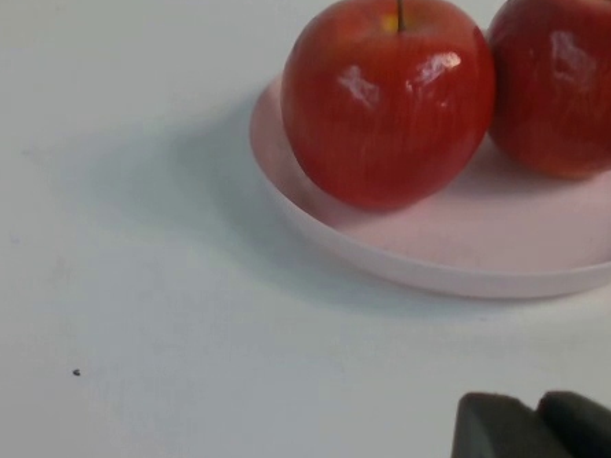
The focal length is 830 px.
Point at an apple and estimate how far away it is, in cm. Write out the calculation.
Pixel: (387, 96)
Opposite edges: (289, 146), (488, 46)
Size in the image = √((488 - 289)² + (146 - 46)²) = 223 px
True size ≈ 8.1 cm
Depth = focal length × true size / size in the image = 830 × 8.1 / 223 = 30.1 cm
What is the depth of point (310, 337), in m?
0.294
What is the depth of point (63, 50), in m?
0.469
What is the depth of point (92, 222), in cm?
35.1
